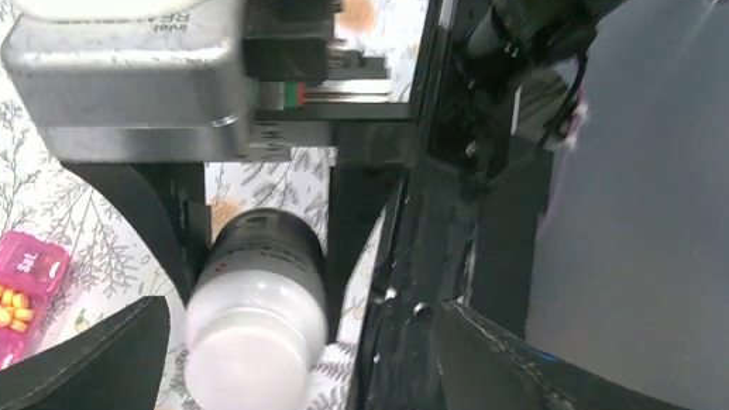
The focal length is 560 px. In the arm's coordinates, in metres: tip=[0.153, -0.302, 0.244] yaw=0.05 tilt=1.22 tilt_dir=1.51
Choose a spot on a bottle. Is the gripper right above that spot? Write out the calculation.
Bottle: pixel (255, 317)
Where the gripper would land: (282, 325)
Offset right in the image ≈ -0.008 m
Offset up in the image ≈ 0.002 m
Image right, in the arm's axes = (cos(yaw), sin(yaw)) = (cos(0.05), sin(0.05)) = (0.999, 0.050)
Image up, in the arm's axes = (-sin(yaw), cos(yaw)) = (-0.050, 0.999)
Move = offset right × image right + offset up × image up = -0.008 × (0.999, 0.050) + 0.002 × (-0.050, 0.999) = (-0.008, 0.002) m
Target = tip + move = (0.153, -0.302) + (-0.008, 0.002) = (0.145, -0.300) m
Distance to move = √((-0.008)² + 0.002²) = 0.008 m
Lined up (within 0.02 m)? 0.008 < 0.02, so yes
